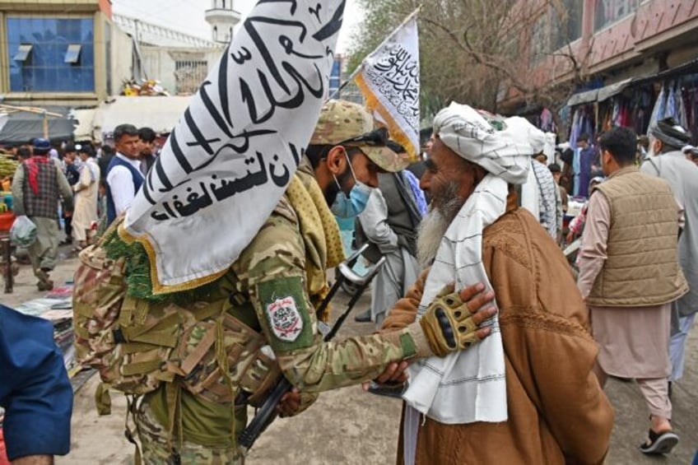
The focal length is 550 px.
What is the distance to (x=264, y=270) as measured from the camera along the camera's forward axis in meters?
1.43

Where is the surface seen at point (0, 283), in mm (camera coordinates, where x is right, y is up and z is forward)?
(-4767, -698, 7500)

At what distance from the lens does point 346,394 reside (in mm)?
4188

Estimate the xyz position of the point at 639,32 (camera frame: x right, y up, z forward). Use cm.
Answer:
(659, 454, 1245)

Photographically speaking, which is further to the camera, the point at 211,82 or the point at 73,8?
the point at 73,8

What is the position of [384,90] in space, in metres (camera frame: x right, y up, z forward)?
(0.34, 1.34, 5.20)

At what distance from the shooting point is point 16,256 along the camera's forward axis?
29.9 feet

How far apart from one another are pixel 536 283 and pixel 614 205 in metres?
2.04

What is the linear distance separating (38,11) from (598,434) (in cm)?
2871

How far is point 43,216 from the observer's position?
24.3 ft

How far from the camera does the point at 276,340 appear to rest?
1446 millimetres

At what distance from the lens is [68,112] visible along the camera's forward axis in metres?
23.9

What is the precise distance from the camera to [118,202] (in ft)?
16.9

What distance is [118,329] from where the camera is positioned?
164 centimetres

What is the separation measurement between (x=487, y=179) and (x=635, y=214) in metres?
2.01

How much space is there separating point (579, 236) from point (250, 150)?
546 cm

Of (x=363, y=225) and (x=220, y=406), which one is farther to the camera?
(x=363, y=225)

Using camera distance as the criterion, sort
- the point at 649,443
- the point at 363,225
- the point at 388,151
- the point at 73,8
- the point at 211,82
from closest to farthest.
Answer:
the point at 211,82
the point at 388,151
the point at 649,443
the point at 363,225
the point at 73,8

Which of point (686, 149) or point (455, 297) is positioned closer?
point (455, 297)

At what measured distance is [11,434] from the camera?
1248 millimetres

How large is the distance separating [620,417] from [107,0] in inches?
1111

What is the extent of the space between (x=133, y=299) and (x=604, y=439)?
142 centimetres

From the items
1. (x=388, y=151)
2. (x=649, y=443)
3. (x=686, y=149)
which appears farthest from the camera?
(x=686, y=149)
